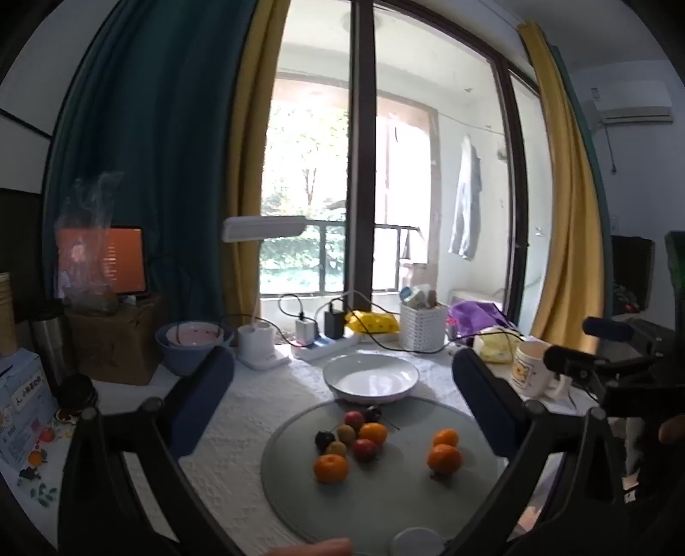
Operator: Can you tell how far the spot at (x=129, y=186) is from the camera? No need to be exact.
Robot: Its depth is about 0.44 m.
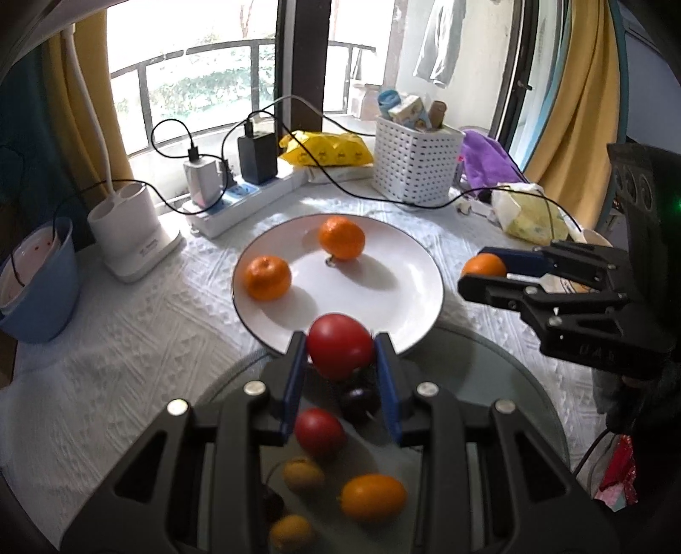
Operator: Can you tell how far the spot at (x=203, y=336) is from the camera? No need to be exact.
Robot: Its depth is about 0.19 m.
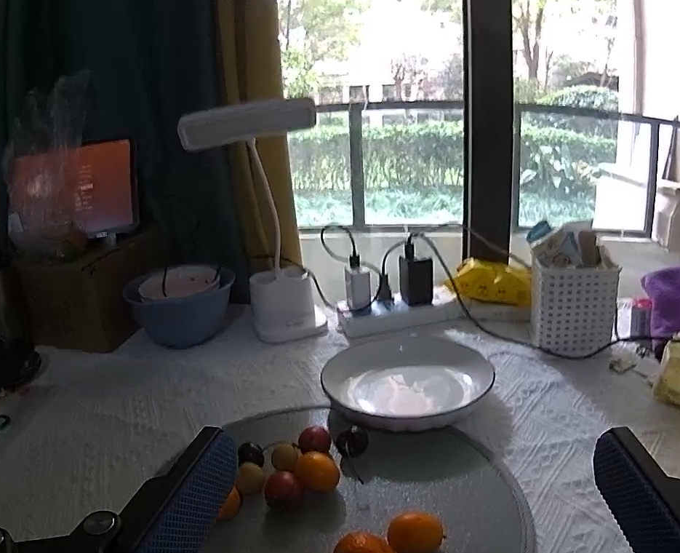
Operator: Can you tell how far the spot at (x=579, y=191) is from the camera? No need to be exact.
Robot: Its depth is about 2.02 m.
